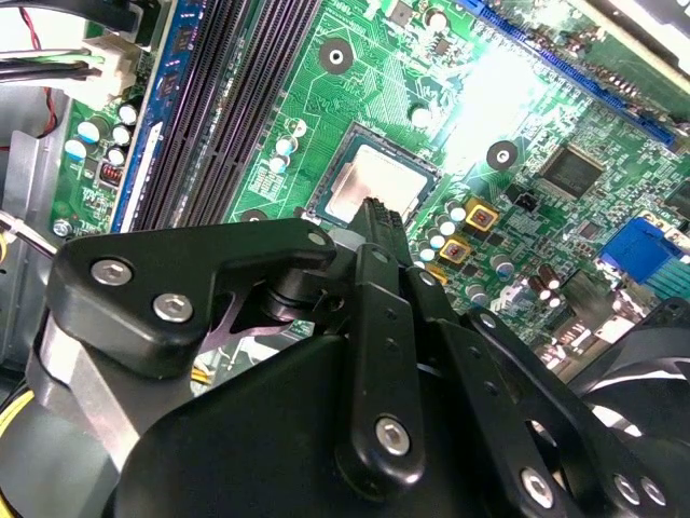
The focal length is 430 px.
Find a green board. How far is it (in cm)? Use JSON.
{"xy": [487, 91], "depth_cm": 15.8}
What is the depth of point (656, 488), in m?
0.087
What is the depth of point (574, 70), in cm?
14.3
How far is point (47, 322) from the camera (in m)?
0.073
